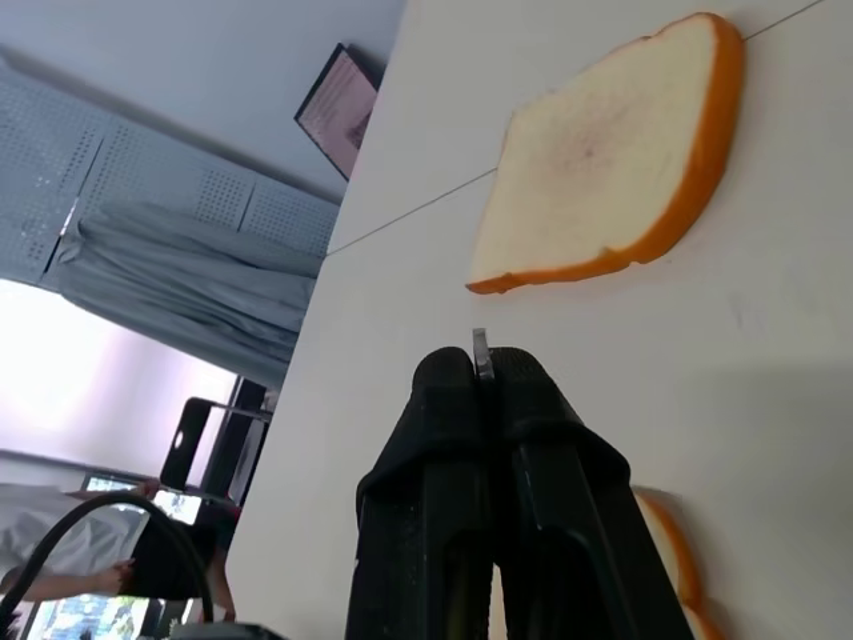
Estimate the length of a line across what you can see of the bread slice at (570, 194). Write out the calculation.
Real span ~ 13.9 cm
Edge pixels: (474, 254), (739, 90)
Span in pixels = sqrt((739 - 474)**2 + (254 - 90)**2) = 312 px
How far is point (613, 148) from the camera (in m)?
0.207
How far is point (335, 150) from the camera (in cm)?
115.5
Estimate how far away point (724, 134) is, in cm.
17.0
